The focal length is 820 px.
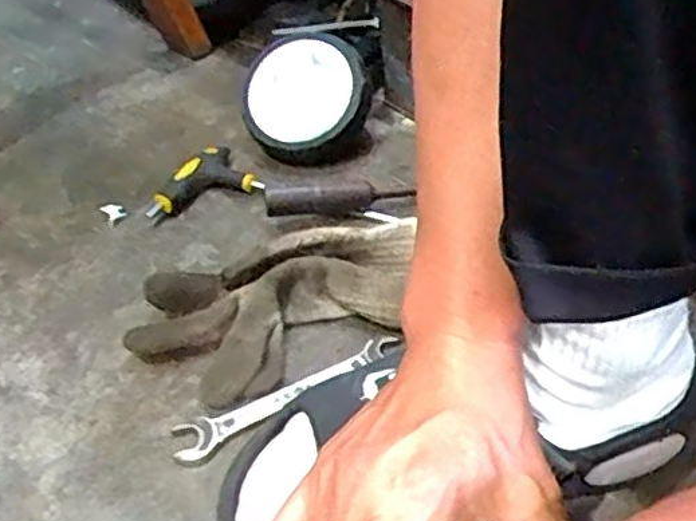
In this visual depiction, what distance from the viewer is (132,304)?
58.0 centimetres

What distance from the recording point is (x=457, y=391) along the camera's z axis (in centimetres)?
32.1

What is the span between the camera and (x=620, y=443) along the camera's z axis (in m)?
0.408

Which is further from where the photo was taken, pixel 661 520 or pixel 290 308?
pixel 290 308

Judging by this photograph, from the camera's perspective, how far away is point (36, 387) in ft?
1.748

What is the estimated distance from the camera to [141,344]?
0.526m

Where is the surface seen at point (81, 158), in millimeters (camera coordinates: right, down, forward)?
(-224, -86, 714)

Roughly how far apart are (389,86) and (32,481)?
0.423 metres

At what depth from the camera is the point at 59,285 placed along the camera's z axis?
1.969 ft

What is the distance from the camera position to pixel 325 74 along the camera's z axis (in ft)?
2.212

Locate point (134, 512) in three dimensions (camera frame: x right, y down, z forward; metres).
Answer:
(-0.115, 0.138, 0.461)

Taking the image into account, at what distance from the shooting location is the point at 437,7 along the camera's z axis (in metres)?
0.349

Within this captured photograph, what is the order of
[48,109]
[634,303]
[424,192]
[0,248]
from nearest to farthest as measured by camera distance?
1. [634,303]
2. [424,192]
3. [0,248]
4. [48,109]

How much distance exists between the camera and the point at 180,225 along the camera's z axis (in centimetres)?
64.1

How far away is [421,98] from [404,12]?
1.194 feet

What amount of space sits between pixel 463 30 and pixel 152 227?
0.361m

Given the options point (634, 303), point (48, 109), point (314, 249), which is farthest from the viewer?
point (48, 109)

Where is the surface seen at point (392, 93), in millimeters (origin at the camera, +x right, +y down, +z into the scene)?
(39, -149, 721)

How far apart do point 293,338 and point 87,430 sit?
13.3 cm

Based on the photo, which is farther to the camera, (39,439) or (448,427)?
(39,439)

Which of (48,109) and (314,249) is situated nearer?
(314,249)

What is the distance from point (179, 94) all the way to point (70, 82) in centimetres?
11.1

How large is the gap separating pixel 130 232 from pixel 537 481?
1.355 feet
